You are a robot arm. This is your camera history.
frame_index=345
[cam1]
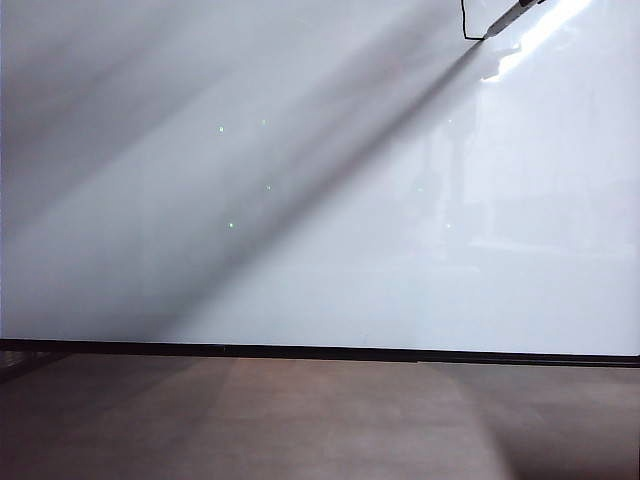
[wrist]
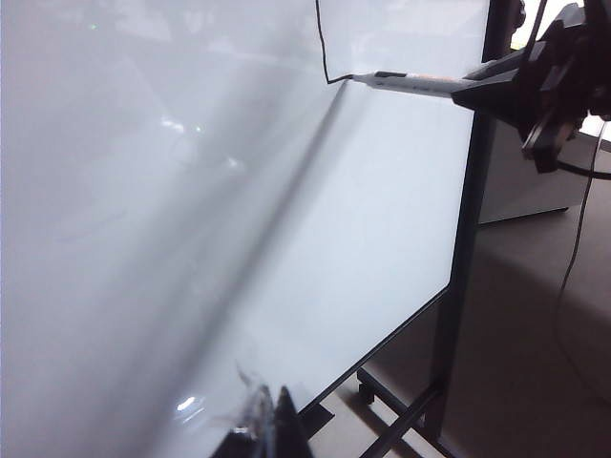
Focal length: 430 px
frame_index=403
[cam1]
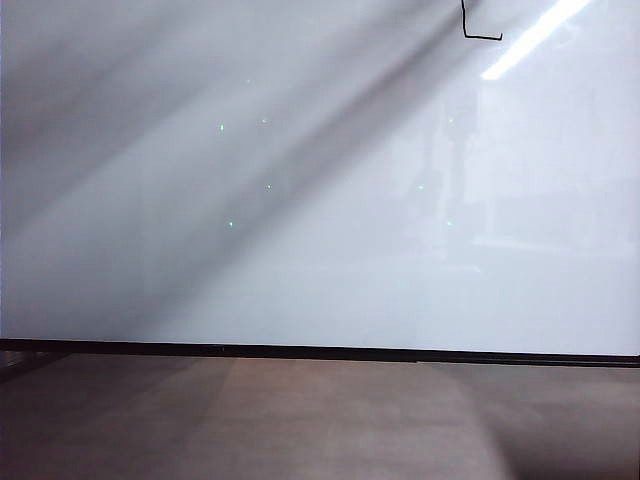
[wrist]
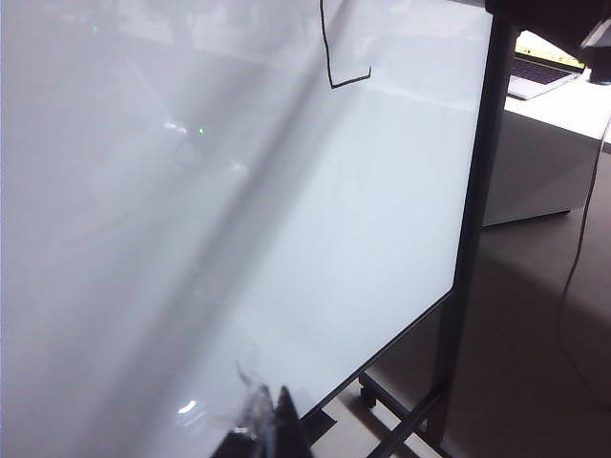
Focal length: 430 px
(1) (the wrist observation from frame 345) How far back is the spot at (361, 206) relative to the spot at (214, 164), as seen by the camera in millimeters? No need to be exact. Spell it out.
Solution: One hundred fifty-two millimetres
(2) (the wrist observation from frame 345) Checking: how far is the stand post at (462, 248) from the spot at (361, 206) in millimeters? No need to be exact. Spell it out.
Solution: Three hundred six millimetres
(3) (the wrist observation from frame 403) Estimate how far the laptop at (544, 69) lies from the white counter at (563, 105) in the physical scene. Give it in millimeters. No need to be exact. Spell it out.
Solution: Two hundred nine millimetres
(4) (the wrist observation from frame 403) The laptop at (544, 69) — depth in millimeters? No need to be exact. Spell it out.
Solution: One thousand two hundred six millimetres
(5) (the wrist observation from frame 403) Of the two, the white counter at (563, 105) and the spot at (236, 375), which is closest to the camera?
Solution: The spot at (236, 375)
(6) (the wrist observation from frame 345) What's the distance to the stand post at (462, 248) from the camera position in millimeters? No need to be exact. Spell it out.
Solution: Seven hundred sixteen millimetres
